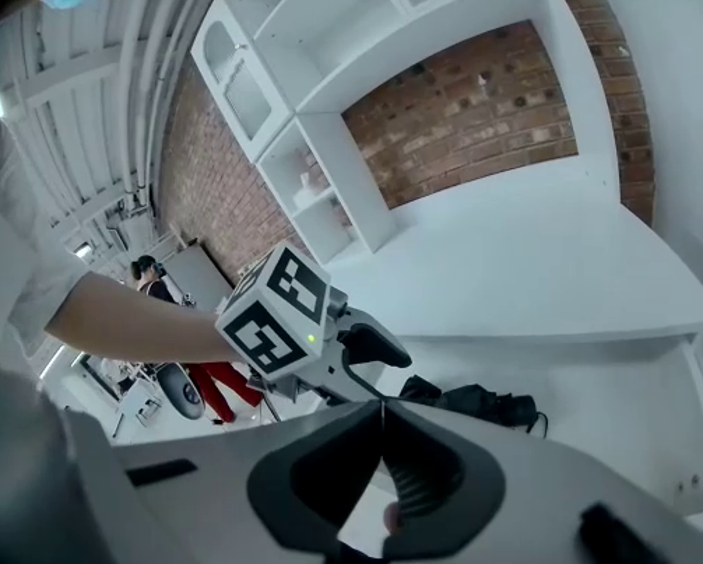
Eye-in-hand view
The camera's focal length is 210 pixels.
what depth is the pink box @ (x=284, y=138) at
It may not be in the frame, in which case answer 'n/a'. n/a
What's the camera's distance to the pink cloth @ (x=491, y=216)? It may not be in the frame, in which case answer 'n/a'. n/a
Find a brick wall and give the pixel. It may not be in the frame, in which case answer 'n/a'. (x=463, y=108)
